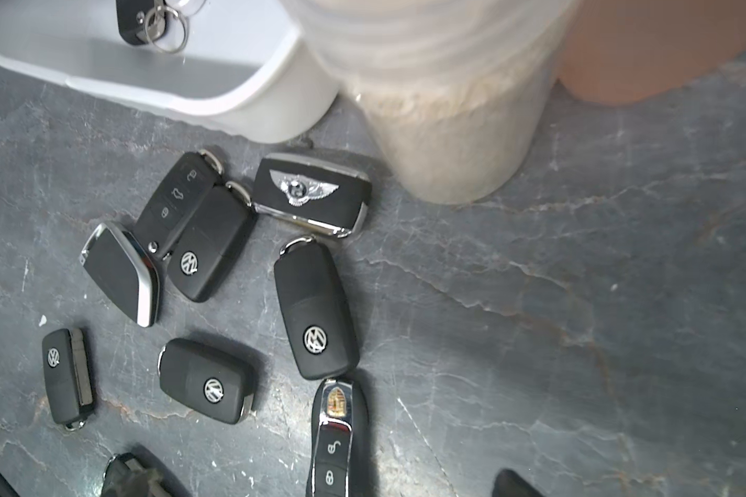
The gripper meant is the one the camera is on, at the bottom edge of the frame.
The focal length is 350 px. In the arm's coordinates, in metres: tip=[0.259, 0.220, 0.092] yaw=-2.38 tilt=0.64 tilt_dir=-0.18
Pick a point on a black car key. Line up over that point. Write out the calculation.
Black car key: at (309, 285)
Going straight down, the gripper lands at: (393, 396)
Offset right in the image ≈ -0.040 m
Offset up in the image ≈ 0.051 m
Image right, in the arm's axes = (cos(yaw), sin(yaw)) = (cos(-2.38), sin(-2.38)) = (-0.724, -0.690)
Image up, in the arm's axes = (-sin(yaw), cos(yaw)) = (0.690, -0.724)
Move = offset right * image right + offset up * image up = -0.040 * (-0.724, -0.690) + 0.051 * (0.690, -0.724) = (0.064, -0.009) m
Goal = tip + move = (0.259, 0.220) + (0.064, -0.009) = (0.323, 0.211) m
Distance to move = sqrt(0.064^2 + (-0.009)^2) = 0.065 m
Already lined up (within 0.02 m)? 0.065 >= 0.02, so no
